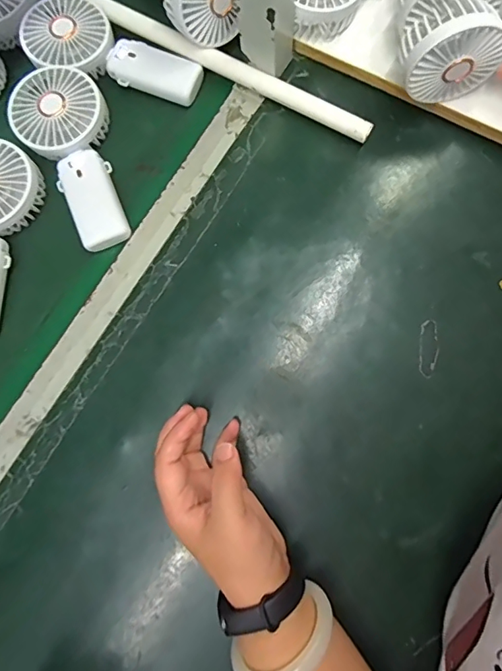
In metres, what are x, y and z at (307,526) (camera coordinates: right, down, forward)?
(0.047, 0.152, 0.403)

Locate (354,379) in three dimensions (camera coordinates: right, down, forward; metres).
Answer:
(0.091, 0.036, 0.416)

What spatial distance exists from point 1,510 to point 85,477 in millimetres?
66

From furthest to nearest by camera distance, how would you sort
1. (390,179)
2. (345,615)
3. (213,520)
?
(390,179)
(345,615)
(213,520)

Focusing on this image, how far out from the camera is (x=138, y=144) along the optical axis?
0.465m

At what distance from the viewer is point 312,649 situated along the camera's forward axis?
33.3cm

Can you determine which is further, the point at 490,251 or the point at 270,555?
the point at 490,251

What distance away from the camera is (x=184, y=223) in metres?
0.438

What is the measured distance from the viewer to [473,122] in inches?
16.63

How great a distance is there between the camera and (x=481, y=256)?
1.389 feet

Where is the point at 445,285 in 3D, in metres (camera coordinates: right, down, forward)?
(0.179, -0.047, 0.421)

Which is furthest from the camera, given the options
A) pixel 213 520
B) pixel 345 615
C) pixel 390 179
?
pixel 390 179

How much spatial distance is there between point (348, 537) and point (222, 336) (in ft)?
0.635

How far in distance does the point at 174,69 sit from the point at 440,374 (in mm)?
394

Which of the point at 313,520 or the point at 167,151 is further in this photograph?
the point at 167,151

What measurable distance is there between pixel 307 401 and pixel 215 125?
0.287 meters

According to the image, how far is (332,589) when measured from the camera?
39.4 cm

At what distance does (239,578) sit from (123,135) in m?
0.405

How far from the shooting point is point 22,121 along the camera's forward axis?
43.1cm

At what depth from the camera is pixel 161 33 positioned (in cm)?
45.3

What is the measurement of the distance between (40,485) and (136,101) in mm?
372

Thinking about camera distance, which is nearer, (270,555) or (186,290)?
(270,555)

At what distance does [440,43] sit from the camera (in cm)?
35.2
